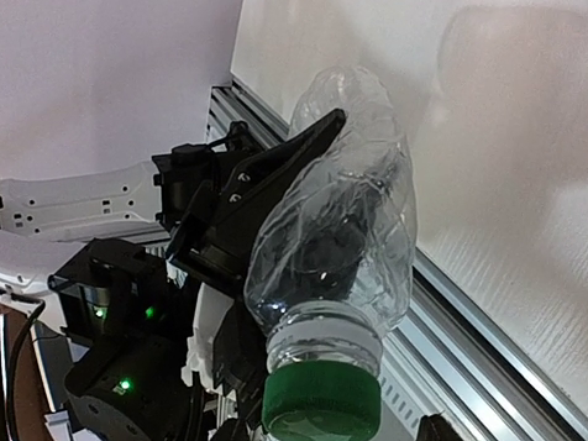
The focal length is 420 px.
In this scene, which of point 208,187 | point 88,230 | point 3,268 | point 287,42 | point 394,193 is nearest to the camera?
point 394,193

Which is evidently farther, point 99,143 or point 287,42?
point 99,143

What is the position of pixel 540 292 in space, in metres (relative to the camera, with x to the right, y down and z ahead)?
(0.163, 0.048, 0.245)

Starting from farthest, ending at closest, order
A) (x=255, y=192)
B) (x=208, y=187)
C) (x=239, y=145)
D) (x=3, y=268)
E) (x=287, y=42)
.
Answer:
1. (x=239, y=145)
2. (x=287, y=42)
3. (x=3, y=268)
4. (x=208, y=187)
5. (x=255, y=192)

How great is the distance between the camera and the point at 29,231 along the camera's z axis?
39.8 centimetres

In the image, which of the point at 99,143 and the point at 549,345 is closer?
the point at 549,345

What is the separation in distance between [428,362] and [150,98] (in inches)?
22.79

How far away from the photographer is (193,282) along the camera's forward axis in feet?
0.773

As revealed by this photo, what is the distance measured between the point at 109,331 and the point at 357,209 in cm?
18.5

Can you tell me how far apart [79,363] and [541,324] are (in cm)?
29.6

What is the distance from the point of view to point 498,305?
27.7cm

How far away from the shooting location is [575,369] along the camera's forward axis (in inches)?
8.76

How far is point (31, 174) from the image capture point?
626 mm

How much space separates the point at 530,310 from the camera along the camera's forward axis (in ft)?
0.827

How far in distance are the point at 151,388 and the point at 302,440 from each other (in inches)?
5.29

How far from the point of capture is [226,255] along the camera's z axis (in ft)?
0.630

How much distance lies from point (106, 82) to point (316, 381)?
2.115 ft

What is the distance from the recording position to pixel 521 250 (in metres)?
0.255

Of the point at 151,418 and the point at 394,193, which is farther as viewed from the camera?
the point at 151,418

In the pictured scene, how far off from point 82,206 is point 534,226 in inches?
16.90

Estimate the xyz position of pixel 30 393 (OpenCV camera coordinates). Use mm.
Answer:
(-2603, 1662, 3336)

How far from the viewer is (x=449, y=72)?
286 mm

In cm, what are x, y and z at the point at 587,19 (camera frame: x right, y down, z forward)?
(17.0, -12.0, 18.6)
